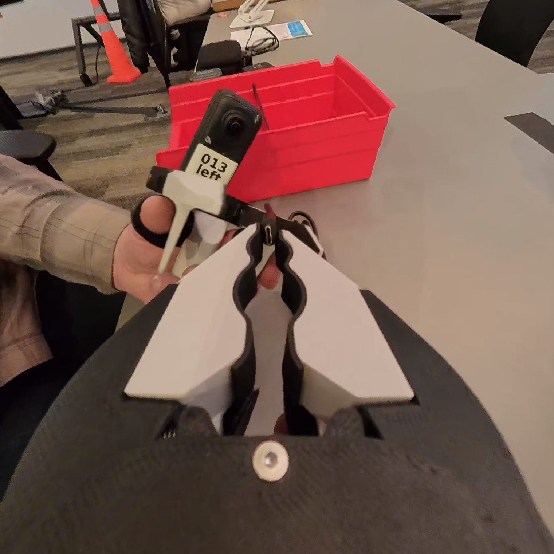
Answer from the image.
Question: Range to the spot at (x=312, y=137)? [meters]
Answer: approx. 0.339 m

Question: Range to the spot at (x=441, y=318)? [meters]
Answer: approx. 0.279 m

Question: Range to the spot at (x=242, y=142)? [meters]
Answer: approx. 0.249 m

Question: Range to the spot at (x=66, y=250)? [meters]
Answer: approx. 0.271 m

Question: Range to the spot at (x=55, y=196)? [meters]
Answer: approx. 0.288 m

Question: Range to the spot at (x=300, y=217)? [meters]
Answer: approx. 0.384 m

